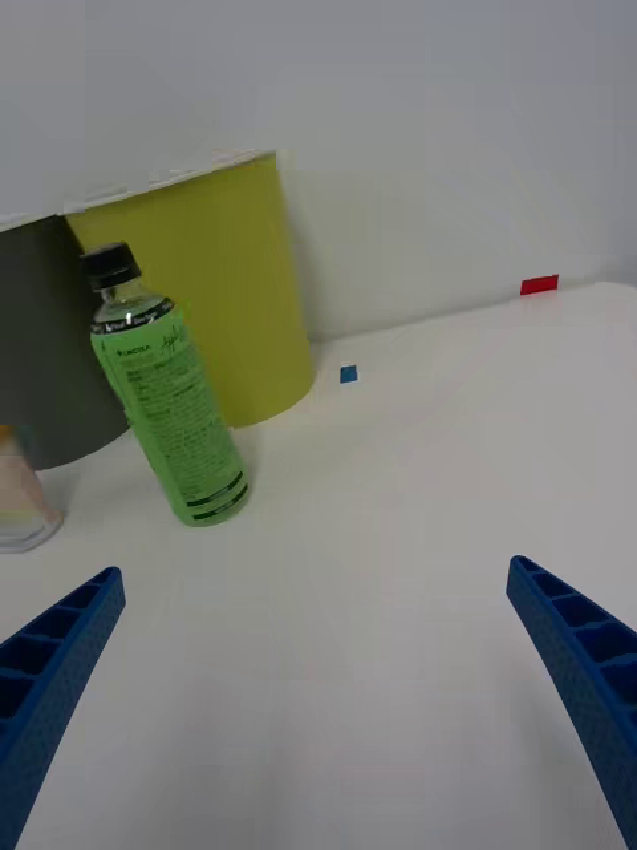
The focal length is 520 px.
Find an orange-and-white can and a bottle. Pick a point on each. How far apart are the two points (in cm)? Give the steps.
Orange-and-white can: at (20, 498), depth ≈ 41.4 cm
Bottle: at (166, 399), depth ≈ 34.3 cm
Offset across the image ≈ 15.8 cm
Depth offset = 41.4 − 34.3 = 7.1 cm
Total distance = √(offset across the image² + depth offset²) = √(15.8² + 7.1²) = 17.3 cm
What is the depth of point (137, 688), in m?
0.29
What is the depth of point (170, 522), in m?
0.42
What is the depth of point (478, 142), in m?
0.55
